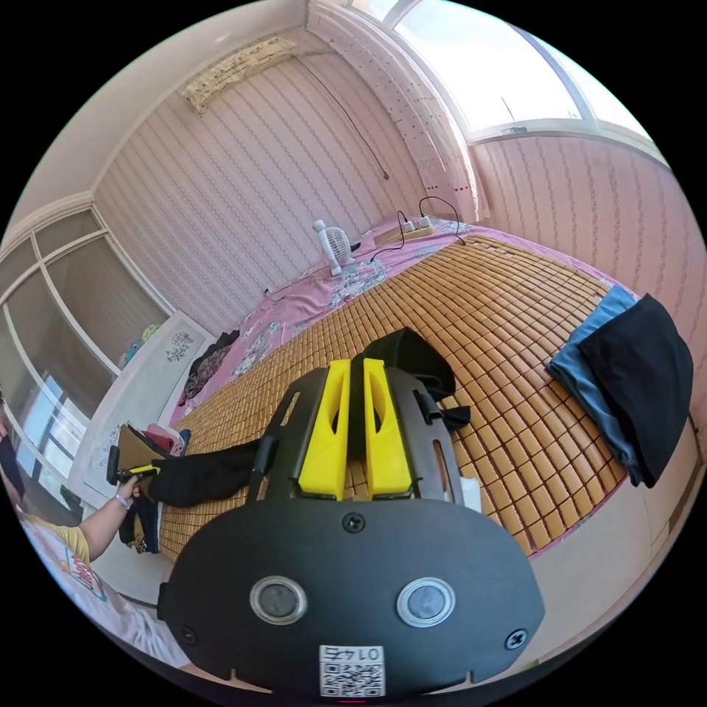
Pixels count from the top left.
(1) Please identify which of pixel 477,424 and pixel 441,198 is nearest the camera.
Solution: pixel 477,424
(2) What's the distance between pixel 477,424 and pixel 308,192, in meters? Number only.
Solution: 1.87
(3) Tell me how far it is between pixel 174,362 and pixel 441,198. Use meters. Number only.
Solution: 2.67
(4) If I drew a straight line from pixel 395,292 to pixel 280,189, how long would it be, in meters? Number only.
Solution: 1.46
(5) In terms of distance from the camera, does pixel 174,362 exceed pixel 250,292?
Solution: no
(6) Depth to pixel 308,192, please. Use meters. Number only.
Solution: 1.32
